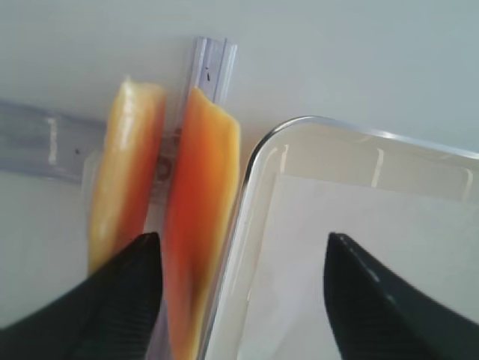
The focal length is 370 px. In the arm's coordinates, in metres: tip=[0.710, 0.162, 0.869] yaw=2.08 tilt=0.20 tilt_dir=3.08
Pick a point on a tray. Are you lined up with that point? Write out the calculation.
Tray: pixel (258, 165)
Where the gripper would land: (224, 184)
Error right in the picture: about 0.018 m
Error up in the picture: about 0.012 m
Picture right, in the arm's axes = (cos(yaw), sin(yaw)) = (cos(2.08), sin(2.08)) = (-0.487, 0.873)
Picture up, in the arm's axes = (-sin(yaw), cos(yaw)) = (-0.873, -0.487)
Move = error right * picture right + error up * picture up = 0.018 * (-0.487, 0.873) + 0.012 * (-0.873, -0.487) = (-0.019, 0.010) m
New position = tip + move = (0.710, 0.162) + (-0.019, 0.010) = (0.691, 0.172) m
Distance to move = sqrt((-0.019)^2 + 0.010^2) = 0.021 m
Lined up (within 0.02 m)? 0.021 >= 0.02, so no
